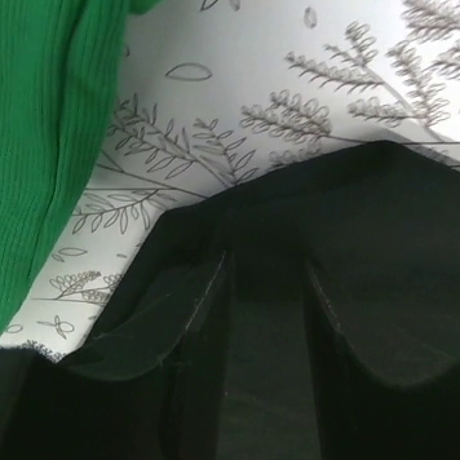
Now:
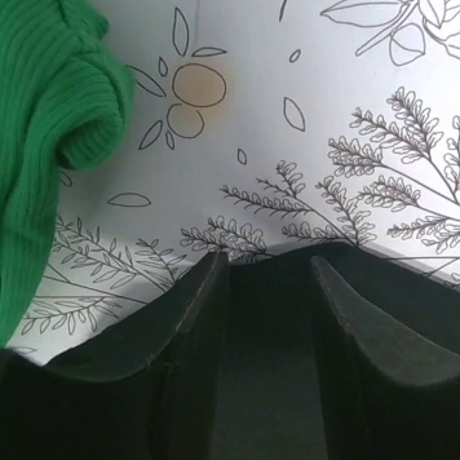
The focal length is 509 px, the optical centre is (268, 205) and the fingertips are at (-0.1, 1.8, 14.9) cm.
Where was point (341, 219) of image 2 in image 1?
[412, 94]
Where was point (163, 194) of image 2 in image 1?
[225, 65]
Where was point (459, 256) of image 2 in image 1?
out of view
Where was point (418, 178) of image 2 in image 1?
out of view
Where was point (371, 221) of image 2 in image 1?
[445, 96]
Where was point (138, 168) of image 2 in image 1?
[200, 34]
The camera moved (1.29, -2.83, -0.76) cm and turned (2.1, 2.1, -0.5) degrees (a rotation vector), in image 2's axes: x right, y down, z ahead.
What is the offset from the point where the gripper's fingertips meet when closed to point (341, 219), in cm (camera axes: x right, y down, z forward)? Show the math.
Same point in image 1: (412, 94)
Lens distortion: small
With the camera's turn undone = (412, 94) rotated by (-2.1, -2.1, 0.5) degrees = (392, 116)
Parallax in y = 116 - 219 = -103 px
Pixels from centre = 116 - 205 = -89 px
Depth = (focal length * move down - pixels from centre * move ahead) / parallax = (509 * (-2.83) - (-89) * (-0.76)) / (-103) = (-1440.47 - 67.64) / (-103) = -1508.11 / (-103) = 14.6 cm
Right of the camera = (x - centre x) * depth / focal length = (341 - 268) * 14.6 / 509 = 2.1 cm
Down from the camera = (y - centre y) * depth / focal length = (219 - 205) * 14.6 / 509 = 0.4 cm
From the fingertips = (right, down, depth) - fingertips = (2.1, 0.4, 14.6) - (-0.1, 1.8, 14.9) = (2.2, -1.4, -0.3) cm
Would the fingertips close on that exact spot? maybe
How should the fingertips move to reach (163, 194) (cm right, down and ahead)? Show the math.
Same point in image 1: (225, 65)
Lens distortion: small
With the camera's turn undone = (225, 65) rotated by (-2.1, -2.1, 0.5) degrees = (208, 84)
Parallax in y = 84 - 194 = -110 px
Pixels from centre = 84 - 205 = -121 px
Depth = (focal length * move down - pixels from centre * move ahead) / parallax = (509 * (-2.83) - (-121) * (-0.76)) / (-110) = (-1440.47 - 91.96) / (-110) = -1532.43 / (-110) = 13.9 cm
Right of the camera = (x - centre x) * depth / focal length = (163 - 268) * 13.9 / 509 = -2.9 cm
Down from the camera = (y - centre y) * depth / focal length = (194 - 205) * 13.9 / 509 = -0.3 cm
From the fingertips = (right, down, depth) - fingertips = (-2.9, -0.3, 13.9) - (-0.1, 1.8, 14.9) = (-2.8, -2.1, -1.0) cm
Would the fingertips close on that exact spot? no
